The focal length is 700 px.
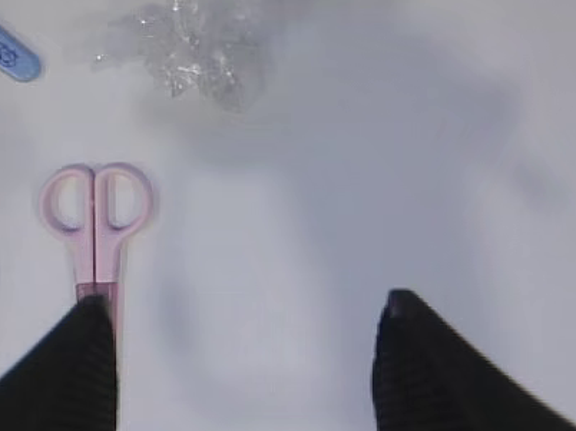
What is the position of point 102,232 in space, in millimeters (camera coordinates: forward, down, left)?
(325, 8, 86)

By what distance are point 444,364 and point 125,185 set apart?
255 mm

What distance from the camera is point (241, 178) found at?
32.6cm

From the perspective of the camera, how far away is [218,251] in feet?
1.069

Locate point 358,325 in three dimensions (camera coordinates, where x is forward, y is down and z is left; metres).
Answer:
(0.322, 0.049, -0.032)

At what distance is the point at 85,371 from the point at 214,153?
0.234 meters

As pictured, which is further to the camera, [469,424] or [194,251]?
[194,251]

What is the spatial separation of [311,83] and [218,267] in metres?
0.095

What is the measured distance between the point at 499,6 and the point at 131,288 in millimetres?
212

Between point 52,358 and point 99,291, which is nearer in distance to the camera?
point 52,358

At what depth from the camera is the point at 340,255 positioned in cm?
32.3

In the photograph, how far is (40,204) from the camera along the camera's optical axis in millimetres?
327

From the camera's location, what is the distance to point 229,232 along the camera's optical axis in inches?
12.82

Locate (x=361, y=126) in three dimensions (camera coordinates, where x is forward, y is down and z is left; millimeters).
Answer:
(323, -41, -34)

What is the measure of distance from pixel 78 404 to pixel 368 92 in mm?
250

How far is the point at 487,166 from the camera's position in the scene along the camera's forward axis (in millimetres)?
319

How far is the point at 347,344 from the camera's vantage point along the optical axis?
1.058 feet

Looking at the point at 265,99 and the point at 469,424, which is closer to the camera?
the point at 469,424

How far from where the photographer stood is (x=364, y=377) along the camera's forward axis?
32.2 centimetres

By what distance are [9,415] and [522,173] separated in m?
0.276

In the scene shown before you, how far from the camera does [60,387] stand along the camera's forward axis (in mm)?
88
